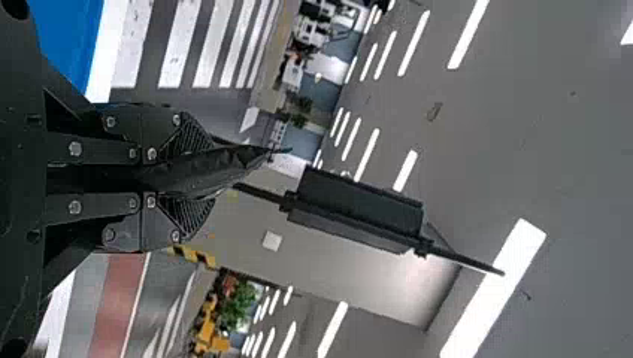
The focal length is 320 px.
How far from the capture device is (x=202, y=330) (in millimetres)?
8850

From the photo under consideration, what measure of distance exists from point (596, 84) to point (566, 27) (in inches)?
27.13

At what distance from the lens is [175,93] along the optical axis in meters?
2.66

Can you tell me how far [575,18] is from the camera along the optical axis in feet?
7.62

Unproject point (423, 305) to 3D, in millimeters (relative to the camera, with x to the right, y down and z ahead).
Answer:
(872, 1053, 2645)

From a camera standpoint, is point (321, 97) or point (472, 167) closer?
point (472, 167)

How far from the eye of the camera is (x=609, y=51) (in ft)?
6.43

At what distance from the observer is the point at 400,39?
283.40 inches

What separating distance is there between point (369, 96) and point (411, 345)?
22.003 feet

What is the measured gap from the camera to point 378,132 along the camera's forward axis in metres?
6.43

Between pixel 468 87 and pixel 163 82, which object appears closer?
pixel 163 82

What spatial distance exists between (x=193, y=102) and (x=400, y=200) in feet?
7.63

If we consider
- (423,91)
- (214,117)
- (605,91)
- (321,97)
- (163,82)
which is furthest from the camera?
(321,97)

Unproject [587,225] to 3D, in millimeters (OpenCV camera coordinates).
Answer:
(1447, 262, 1714)

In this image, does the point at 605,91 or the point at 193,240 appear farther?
the point at 193,240

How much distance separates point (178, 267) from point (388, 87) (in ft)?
17.28

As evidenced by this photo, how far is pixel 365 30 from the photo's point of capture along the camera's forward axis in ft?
39.18

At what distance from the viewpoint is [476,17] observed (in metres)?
3.86

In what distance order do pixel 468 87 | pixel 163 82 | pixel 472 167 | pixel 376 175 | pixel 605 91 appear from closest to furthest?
pixel 605 91 → pixel 163 82 → pixel 472 167 → pixel 468 87 → pixel 376 175

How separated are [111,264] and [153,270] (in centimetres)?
126.3

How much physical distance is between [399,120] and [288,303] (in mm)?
6384

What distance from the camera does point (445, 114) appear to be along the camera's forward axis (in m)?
3.81

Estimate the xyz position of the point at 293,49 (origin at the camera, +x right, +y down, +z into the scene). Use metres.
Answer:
(-0.673, -3.609, 9.123)
